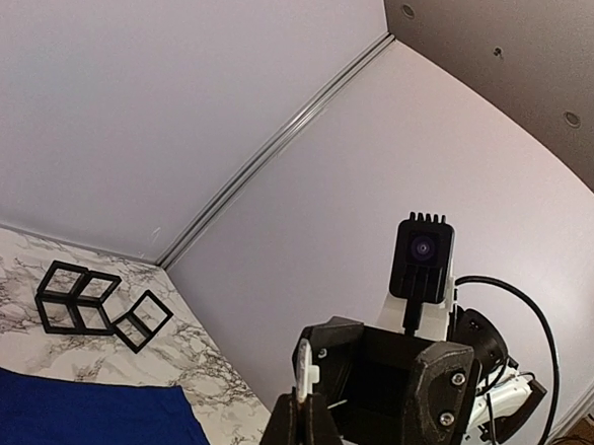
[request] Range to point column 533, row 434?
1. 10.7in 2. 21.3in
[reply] 2. 21.3in
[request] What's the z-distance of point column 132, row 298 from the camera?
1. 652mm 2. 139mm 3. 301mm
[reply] 1. 652mm
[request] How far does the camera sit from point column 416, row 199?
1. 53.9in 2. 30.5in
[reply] 2. 30.5in
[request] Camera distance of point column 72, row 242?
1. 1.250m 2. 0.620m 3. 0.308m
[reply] 2. 0.620m
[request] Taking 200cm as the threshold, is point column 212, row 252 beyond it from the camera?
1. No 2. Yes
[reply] 1. No
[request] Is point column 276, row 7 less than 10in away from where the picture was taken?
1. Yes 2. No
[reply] 2. No
